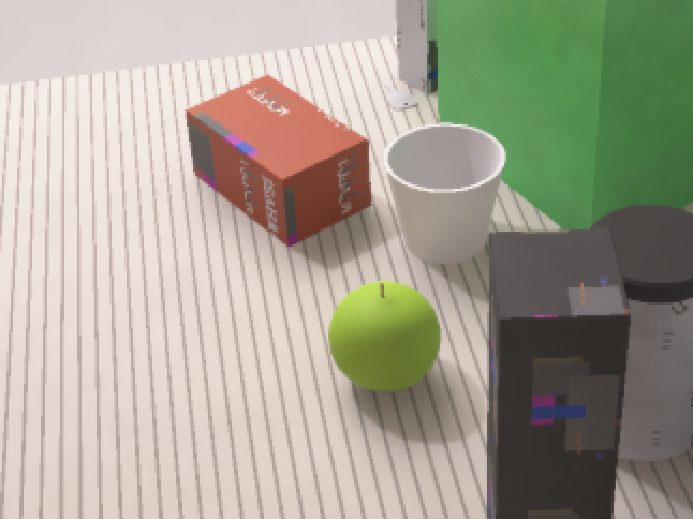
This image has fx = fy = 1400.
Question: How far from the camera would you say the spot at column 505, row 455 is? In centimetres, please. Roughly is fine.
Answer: 73

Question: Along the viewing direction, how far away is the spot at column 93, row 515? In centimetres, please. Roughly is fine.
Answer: 87

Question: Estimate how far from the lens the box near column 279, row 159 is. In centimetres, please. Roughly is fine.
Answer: 105

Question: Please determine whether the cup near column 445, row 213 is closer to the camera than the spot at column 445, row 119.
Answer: Yep.

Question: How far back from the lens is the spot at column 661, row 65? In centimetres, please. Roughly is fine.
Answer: 99

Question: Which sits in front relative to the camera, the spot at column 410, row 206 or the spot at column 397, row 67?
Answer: spot at column 410, row 206

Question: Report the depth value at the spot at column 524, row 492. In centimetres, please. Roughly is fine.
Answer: 74

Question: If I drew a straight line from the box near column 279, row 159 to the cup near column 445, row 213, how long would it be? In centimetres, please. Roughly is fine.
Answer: 14

